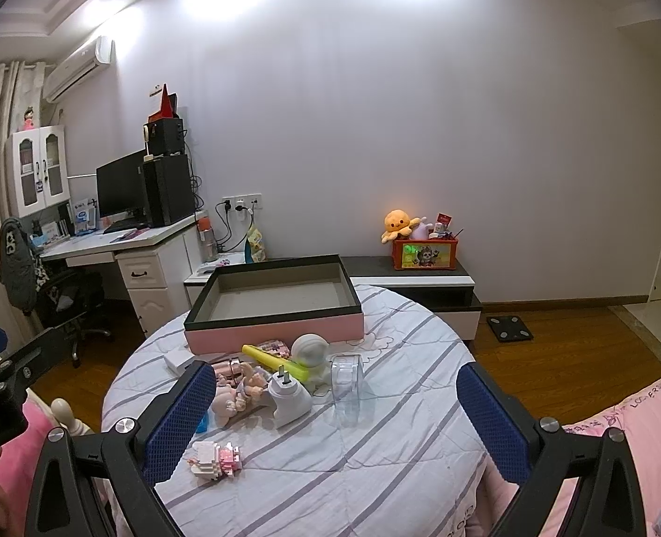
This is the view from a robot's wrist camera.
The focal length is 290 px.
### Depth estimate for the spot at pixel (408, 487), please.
21.0 centimetres

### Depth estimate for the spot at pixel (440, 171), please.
145.1 centimetres

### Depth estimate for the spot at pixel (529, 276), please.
160.8 centimetres

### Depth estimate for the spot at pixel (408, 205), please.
154.4 centimetres

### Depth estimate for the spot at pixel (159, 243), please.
123.1 centimetres

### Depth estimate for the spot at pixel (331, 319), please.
42.9 centimetres

